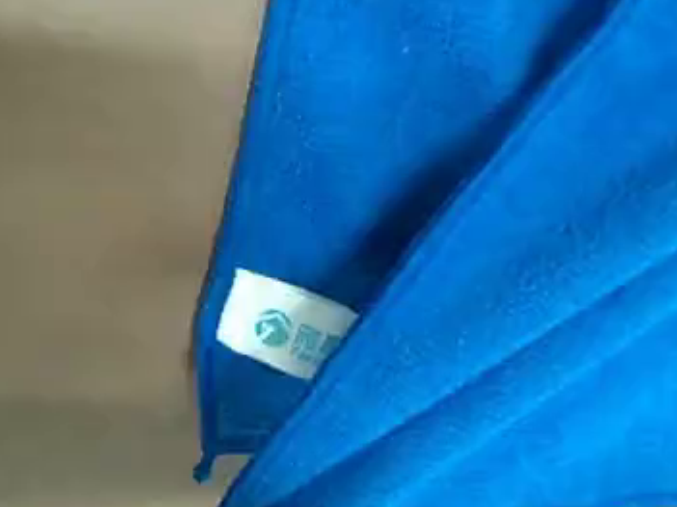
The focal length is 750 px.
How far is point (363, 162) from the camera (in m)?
0.178
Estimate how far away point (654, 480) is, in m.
0.256
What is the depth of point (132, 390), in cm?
19.6
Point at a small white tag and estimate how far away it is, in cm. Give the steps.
Position in the image: (290, 324)
Opposite edges: (225, 302), (333, 347)
Size in pixels = sqrt((333 - 225)^2 + (347 - 302)^2) = 117 px
Real size: about 3.1 cm
Depth = focal length * real size / size in pixels = 750 * 3.1 / 117 = 19.9 cm
